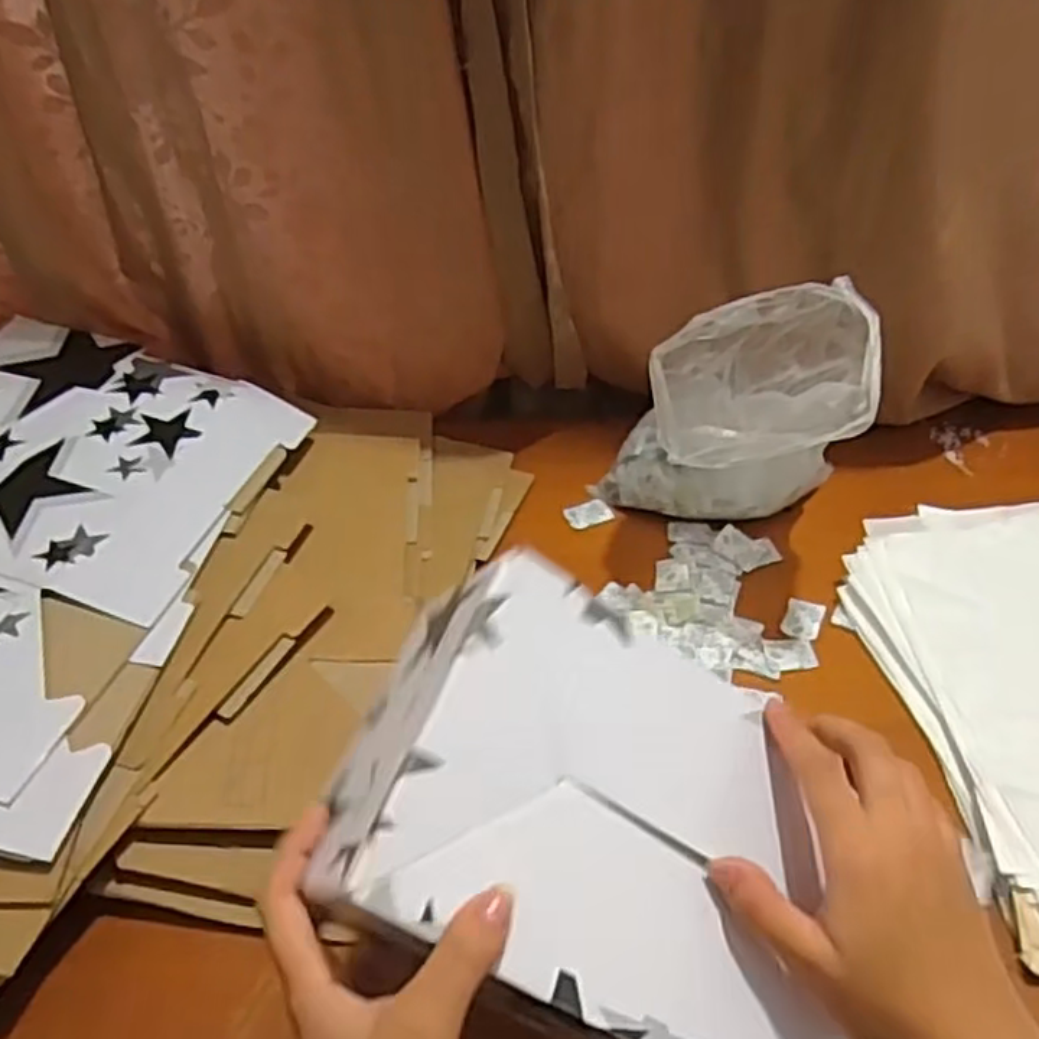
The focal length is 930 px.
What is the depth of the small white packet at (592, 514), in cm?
86.6
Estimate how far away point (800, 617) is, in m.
0.763
